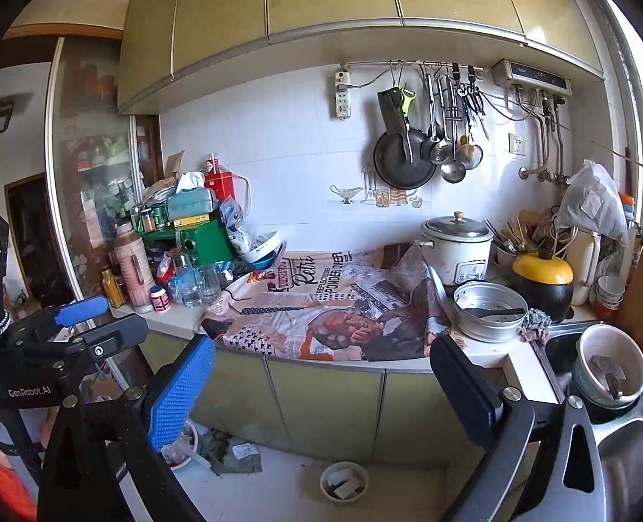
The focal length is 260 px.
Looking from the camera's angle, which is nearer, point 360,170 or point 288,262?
point 360,170

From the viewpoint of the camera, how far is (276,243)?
1047 mm

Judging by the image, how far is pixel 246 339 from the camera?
657 millimetres

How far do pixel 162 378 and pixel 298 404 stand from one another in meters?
0.787

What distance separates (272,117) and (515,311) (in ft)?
3.643

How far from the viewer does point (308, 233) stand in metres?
1.115

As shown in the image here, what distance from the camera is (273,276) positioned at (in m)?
1.020

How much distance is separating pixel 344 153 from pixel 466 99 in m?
0.521

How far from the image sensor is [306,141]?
0.968 metres

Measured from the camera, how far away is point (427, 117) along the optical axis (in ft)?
2.637

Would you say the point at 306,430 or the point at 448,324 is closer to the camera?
the point at 448,324

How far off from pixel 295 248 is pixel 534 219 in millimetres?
1073

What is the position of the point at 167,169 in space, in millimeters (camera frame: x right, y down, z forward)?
(-803, -481, 1130)

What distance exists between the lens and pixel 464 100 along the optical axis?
68.6cm

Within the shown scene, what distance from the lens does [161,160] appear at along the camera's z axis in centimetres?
115.0

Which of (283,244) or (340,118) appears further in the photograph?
(283,244)

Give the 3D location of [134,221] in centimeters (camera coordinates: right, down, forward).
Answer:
(-84.6, -18.5, 95.5)

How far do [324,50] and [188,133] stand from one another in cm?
77.8

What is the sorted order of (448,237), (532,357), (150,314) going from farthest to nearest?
(150,314) > (448,237) > (532,357)

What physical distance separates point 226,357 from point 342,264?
58.7cm

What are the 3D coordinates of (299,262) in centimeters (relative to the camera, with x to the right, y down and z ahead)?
(-9.6, 0.7, 113.8)

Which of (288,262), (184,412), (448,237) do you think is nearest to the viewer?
(184,412)

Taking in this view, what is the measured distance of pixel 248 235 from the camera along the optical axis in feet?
3.331
